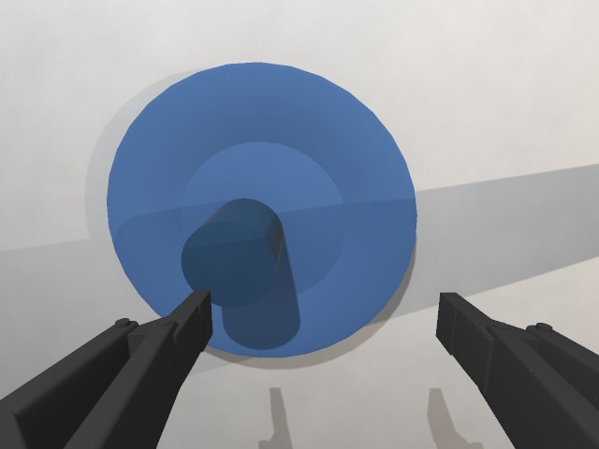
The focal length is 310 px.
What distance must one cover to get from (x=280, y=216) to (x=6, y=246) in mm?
221

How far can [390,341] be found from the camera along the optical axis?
0.26 meters

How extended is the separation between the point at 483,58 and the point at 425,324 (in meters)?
0.20

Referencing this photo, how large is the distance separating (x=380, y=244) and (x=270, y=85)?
0.13 meters

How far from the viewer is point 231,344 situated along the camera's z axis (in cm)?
24.6

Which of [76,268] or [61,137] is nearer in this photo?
[61,137]

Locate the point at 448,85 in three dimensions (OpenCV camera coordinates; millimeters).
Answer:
(95, -88, 195)

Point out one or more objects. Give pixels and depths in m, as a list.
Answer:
- plate [284, 167]: 0.211 m
- cylinder [234, 253]: 0.175 m

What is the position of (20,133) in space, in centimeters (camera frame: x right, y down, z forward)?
(-19.6, -6.4, 21.4)

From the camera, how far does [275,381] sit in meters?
0.28

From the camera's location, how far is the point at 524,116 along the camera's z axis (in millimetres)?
199

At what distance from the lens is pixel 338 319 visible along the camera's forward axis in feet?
0.78

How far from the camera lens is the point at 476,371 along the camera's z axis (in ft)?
0.37

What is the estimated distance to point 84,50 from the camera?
0.20 metres

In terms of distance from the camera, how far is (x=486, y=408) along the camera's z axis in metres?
0.28

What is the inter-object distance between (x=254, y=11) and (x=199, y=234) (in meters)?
0.14

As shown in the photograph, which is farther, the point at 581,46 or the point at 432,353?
the point at 432,353

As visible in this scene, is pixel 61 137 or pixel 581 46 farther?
pixel 61 137
